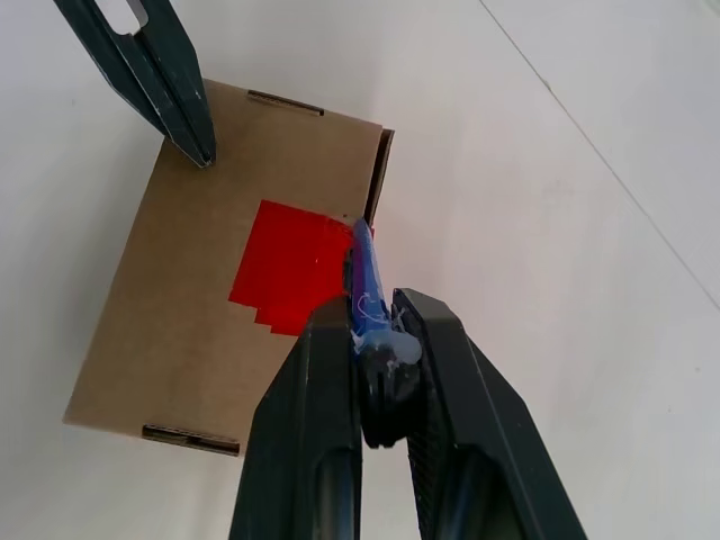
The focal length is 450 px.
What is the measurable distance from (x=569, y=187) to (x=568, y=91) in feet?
0.240

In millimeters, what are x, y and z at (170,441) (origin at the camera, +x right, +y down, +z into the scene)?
(-55, 52, 134)

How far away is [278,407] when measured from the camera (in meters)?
0.063

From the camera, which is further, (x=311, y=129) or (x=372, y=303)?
(x=311, y=129)

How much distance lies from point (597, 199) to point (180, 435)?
0.270m

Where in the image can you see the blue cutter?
(367, 281)

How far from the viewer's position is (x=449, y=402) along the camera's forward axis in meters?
0.062

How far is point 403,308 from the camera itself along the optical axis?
8.7 cm

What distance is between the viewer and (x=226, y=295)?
0.487 feet

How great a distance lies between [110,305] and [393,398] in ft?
0.373

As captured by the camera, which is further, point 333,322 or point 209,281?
point 209,281

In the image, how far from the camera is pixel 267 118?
169 millimetres

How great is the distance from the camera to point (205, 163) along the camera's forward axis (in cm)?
15.9

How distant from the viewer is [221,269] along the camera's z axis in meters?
0.151

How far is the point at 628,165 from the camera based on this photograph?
0.289 metres

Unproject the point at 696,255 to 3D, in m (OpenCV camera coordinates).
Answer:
(0.220, -0.010, 0.278)

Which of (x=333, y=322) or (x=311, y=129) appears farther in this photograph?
(x=311, y=129)

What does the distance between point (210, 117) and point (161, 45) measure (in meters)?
0.030
